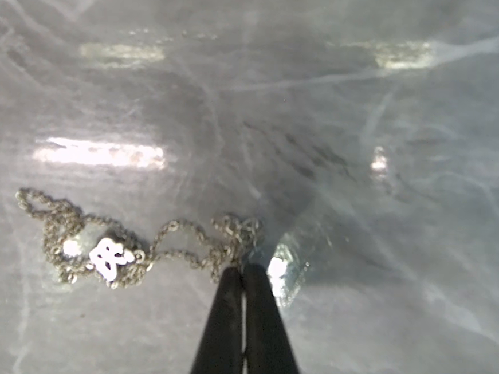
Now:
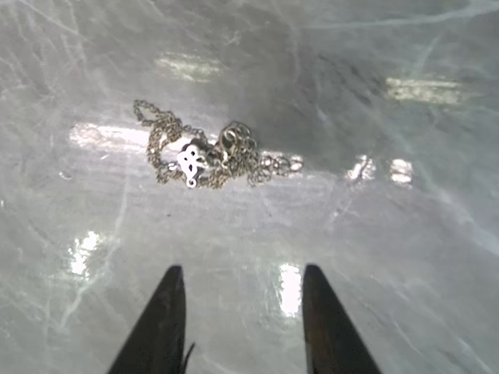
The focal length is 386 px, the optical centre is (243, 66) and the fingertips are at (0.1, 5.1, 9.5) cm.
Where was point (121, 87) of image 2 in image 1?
out of view
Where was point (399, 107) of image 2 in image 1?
[349, 177]
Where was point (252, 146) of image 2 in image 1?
[176, 234]
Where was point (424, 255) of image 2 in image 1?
[390, 337]
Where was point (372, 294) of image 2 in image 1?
out of view
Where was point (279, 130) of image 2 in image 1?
[205, 213]
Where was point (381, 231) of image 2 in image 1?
[338, 315]
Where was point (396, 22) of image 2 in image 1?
[337, 78]
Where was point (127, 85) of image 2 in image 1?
[6, 171]
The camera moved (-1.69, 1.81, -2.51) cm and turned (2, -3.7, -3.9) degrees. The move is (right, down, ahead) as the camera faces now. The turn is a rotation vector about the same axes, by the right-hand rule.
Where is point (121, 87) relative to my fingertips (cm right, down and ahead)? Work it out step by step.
Match in image 1: out of view, so can't triangulate
Estimated depth ≈ 12.3 cm
Right of the camera = (x − centre x) × depth / focal length = (121 − 243) × 12.3 / 386 = -3.9 cm
Down from the camera = (y − centre y) × depth / focal length = (87 − 66) × 12.3 / 386 = 0.7 cm
From the fingertips = (right, down, depth) − fingertips = (-3.9, 0.7, 12.3) − (0.1, 5.1, 9.5) = (-4.0, -4.4, 2.8) cm
Between the fingers? no
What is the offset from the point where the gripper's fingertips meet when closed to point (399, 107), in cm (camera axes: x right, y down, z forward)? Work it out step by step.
Match in image 1: (349, 177)
Lens distortion: small
With the camera's turn undone = (349, 177) rotated by (-2, 3.7, 3.9) degrees = (369, 202)
Disparity in y = 202 − 107 = 95 px
Pixels from centre = 202 − 66 = 136 px
Depth = (focal length × move down − pixels from centre × move ahead) / disparity = (386 × 1.81 − 136 × (-2.51)) / 95 = (698.66 − (-341.36)) / 95 = 1040.02 / 95 = 10.9 cm
Right of the camera = (x − centre x) × depth / focal length = (399 − 243) × 10.9 / 386 = 4.4 cm
Down from the camera = (y − centre y) × depth / focal length = (107 − 66) × 10.9 / 386 = 1.2 cm
From the fingertips = (right, down, depth) − fingertips = (4.4, 1.2, 10.9) − (0.1, 5.1, 9.5) = (4.3, -3.9, 1.4) cm
Between the fingers? no
